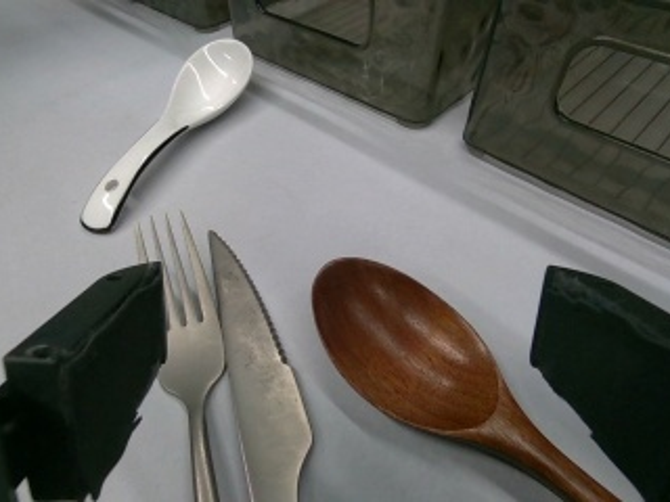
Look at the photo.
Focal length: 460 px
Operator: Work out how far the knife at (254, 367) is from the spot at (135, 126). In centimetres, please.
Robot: 16.3 centimetres
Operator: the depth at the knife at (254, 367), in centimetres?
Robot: 14.5 centimetres
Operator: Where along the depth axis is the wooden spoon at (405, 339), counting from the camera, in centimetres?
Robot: 14.0 centimetres
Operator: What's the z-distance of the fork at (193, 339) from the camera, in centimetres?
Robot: 15.1 centimetres
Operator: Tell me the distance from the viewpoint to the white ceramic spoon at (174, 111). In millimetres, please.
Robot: 226 millimetres
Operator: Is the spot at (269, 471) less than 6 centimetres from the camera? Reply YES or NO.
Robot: NO
